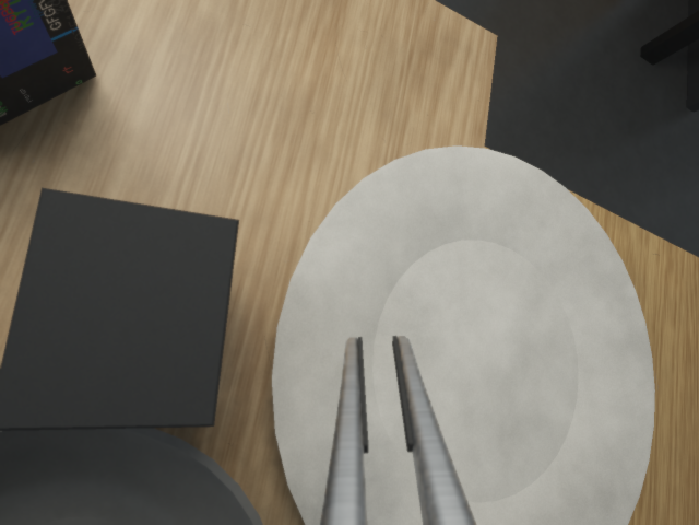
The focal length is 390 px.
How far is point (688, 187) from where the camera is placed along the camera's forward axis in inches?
61.20

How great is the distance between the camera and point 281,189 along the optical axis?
207 millimetres

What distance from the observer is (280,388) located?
173mm

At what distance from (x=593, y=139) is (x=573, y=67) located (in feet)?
0.909

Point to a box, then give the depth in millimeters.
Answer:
(118, 317), 104 millimeters

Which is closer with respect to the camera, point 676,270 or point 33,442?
point 33,442

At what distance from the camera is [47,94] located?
0.169m

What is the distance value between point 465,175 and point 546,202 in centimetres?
6.6

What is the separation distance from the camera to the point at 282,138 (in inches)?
8.33

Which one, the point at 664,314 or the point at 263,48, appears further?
the point at 664,314

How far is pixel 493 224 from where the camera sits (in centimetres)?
24.7

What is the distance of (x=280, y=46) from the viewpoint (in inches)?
8.66

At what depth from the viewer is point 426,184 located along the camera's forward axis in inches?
8.87

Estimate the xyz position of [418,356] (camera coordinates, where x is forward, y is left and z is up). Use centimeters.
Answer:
(21.7, -3.9, -5.2)

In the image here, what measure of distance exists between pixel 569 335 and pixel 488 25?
134.8cm

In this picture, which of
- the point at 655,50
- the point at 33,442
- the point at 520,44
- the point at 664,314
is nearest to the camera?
the point at 33,442

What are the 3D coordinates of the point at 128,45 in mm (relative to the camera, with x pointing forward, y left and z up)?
(189, 109, 106)

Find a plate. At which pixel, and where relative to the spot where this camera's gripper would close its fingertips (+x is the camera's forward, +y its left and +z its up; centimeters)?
[482,337], offset (9.1, -7.0, -1.7)

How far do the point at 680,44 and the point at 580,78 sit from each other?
46.8 centimetres
